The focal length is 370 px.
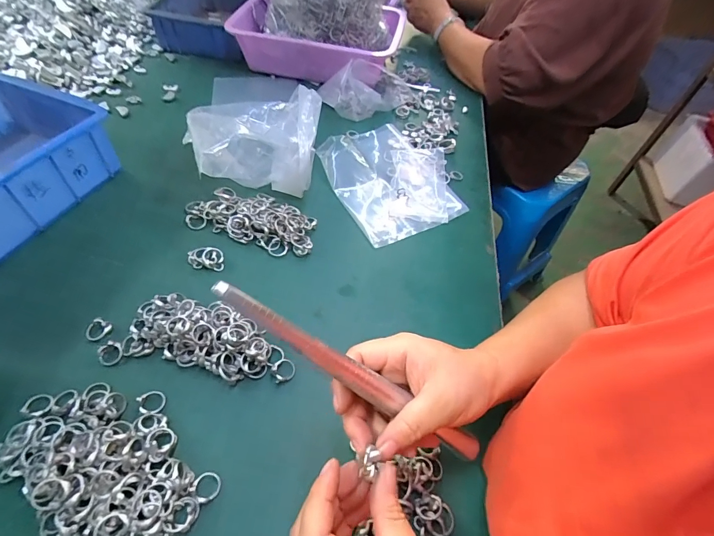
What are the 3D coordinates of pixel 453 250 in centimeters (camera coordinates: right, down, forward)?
(12.4, -2.2, 47.6)

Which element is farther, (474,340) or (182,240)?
(182,240)

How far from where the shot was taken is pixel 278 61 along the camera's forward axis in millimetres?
673

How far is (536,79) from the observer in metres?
0.631

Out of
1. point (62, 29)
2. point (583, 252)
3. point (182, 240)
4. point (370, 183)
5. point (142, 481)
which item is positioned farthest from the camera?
point (583, 252)

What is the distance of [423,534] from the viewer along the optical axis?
0.285 metres

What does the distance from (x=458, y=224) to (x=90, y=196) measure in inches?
19.32

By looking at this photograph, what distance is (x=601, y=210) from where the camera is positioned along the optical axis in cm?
154.3

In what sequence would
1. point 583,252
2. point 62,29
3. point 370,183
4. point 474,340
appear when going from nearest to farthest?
point 474,340 → point 370,183 → point 62,29 → point 583,252

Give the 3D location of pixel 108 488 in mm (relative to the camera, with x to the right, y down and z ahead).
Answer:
(-187, 166, 277)

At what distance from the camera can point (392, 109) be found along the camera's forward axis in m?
0.642

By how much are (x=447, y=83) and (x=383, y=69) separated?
5.59 inches

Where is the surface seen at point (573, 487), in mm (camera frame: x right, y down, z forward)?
(122, 123, 207)

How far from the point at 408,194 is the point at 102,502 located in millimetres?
452

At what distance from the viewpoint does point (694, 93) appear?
135.2 cm

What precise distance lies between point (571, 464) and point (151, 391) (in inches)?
13.13

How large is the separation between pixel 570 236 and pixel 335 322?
1537 mm

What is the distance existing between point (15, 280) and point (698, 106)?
202.4cm

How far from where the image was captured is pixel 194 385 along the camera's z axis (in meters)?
0.342

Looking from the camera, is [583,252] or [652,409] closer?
[652,409]

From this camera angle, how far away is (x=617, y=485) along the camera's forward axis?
0.617 ft

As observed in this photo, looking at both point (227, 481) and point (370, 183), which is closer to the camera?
point (227, 481)

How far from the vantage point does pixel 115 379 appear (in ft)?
1.118
